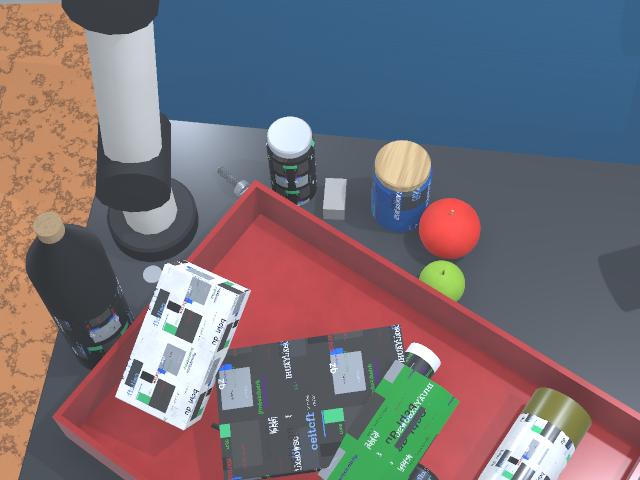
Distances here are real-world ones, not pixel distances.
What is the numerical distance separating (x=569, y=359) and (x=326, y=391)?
1.069ft

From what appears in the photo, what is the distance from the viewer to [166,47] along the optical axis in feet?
5.603

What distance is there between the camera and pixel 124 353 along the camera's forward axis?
1357 millimetres

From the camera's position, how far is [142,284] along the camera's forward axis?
4.783ft

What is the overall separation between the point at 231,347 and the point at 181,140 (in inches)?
13.15

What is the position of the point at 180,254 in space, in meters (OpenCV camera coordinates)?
(-0.189, 0.020, 1.478)

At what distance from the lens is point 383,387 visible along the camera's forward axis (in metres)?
1.280

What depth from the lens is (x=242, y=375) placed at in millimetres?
1315

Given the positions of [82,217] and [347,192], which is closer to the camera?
[347,192]

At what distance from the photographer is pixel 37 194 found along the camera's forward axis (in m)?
2.576

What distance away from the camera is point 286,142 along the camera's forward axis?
139.6 cm

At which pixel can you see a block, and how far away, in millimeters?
(334, 198), 1482 millimeters

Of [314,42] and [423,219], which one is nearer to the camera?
[423,219]

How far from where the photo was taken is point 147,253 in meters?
1.448

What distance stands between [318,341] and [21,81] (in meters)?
1.685

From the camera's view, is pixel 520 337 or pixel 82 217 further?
pixel 82 217

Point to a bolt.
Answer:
[233,181]

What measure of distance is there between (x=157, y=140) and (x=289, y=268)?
27.3 centimetres

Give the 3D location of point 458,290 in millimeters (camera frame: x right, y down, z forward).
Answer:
(177, 65, 1394)
